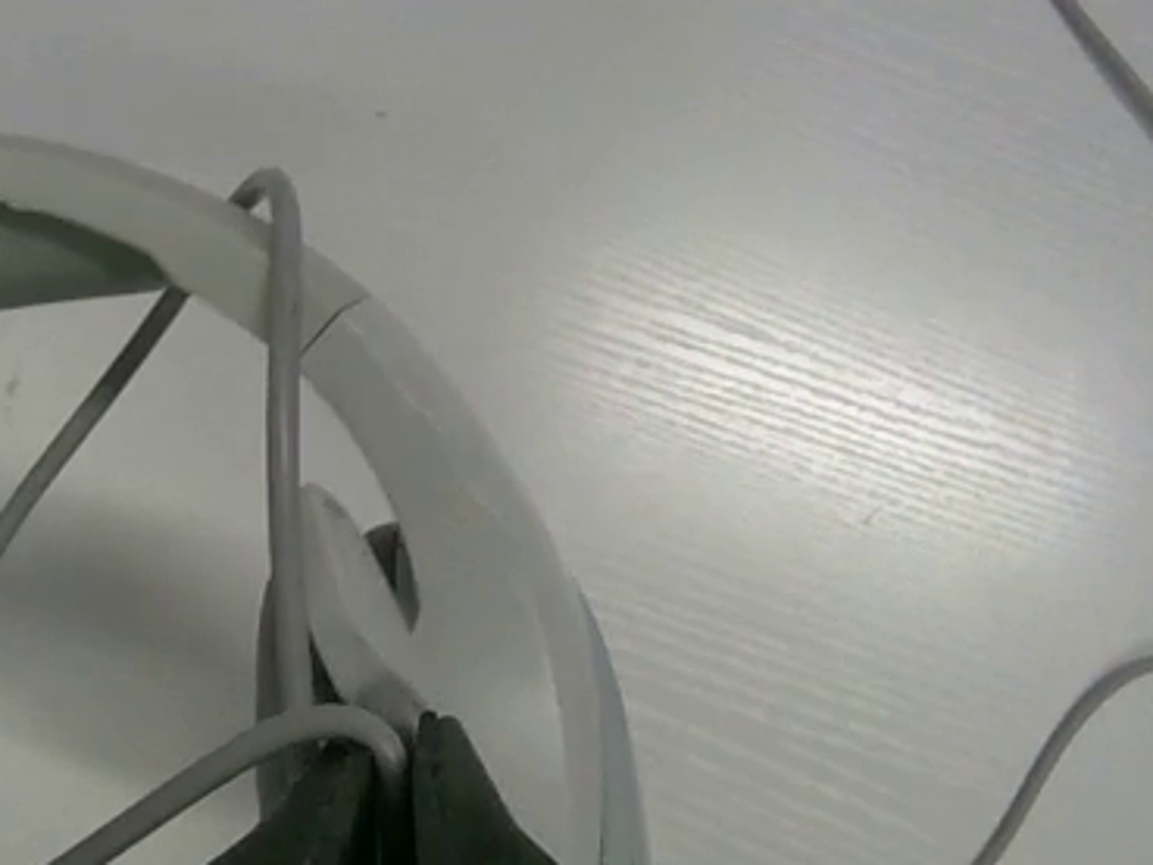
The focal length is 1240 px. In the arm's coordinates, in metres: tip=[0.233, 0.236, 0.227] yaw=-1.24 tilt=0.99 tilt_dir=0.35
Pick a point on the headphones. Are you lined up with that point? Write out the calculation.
Headphones: at (454, 613)
Spot straight below the gripper: (448, 741)
Error right in the picture ≈ 0.006 m
Error up in the picture ≈ 0.019 m
Picture right, in the arm's axes = (cos(yaw), sin(yaw)) = (cos(-1.24), sin(-1.24)) = (0.325, -0.946)
Picture up, in the arm's axes = (-sin(yaw), cos(yaw)) = (0.946, 0.325)
Move = error right * picture right + error up * picture up = 0.006 * (0.325, -0.946) + 0.019 * (0.946, 0.325) = (0.020, 0.000) m
Goal = tip + move = (0.233, 0.236) + (0.020, 0.000) = (0.253, 0.236) m
Distance to move = sqrt(0.020^2 + 0.000^2) = 0.02000 m
Lined up (within 0.02 m)? 0.02000 >= 0.02, so no
